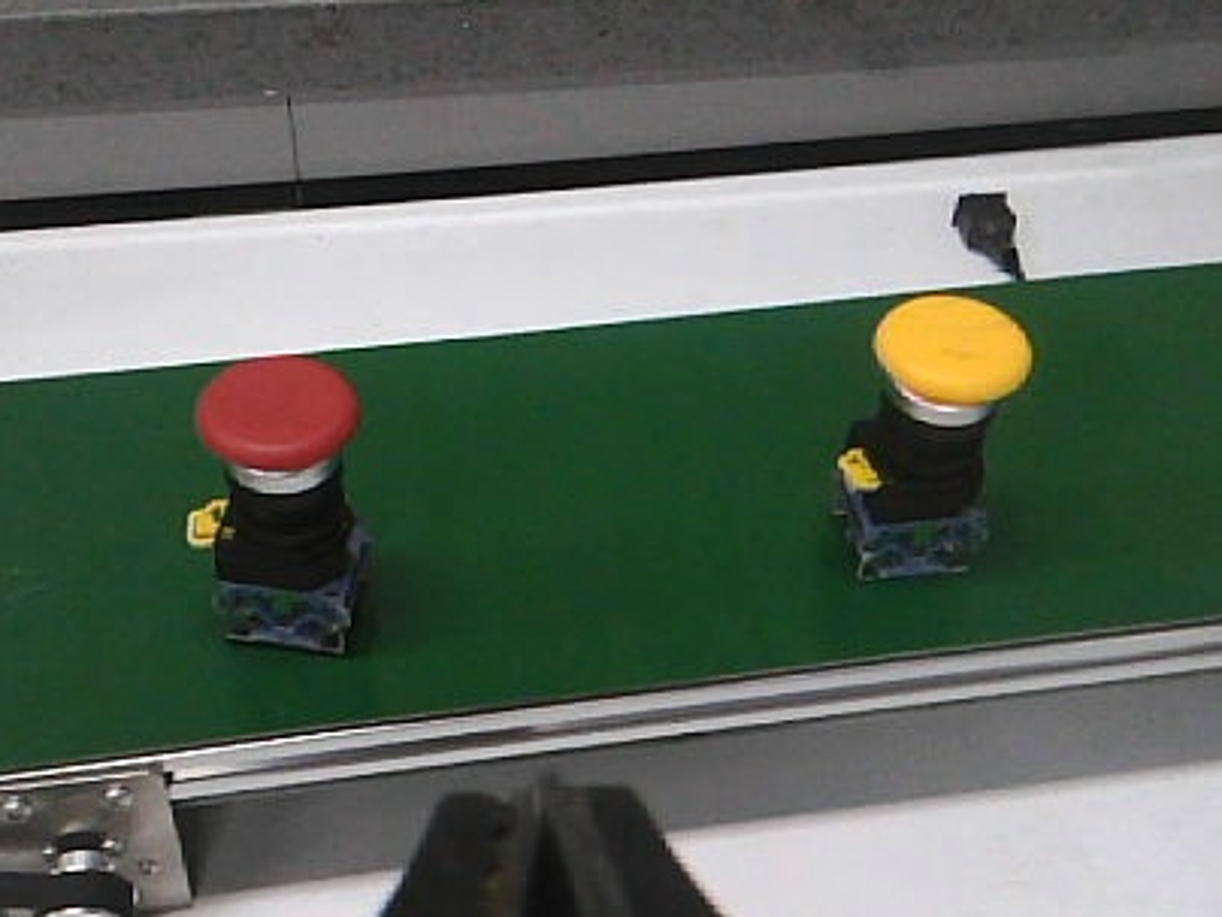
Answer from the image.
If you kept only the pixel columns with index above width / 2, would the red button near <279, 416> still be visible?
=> no
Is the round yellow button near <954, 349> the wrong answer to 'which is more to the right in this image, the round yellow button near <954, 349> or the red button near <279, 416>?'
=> no
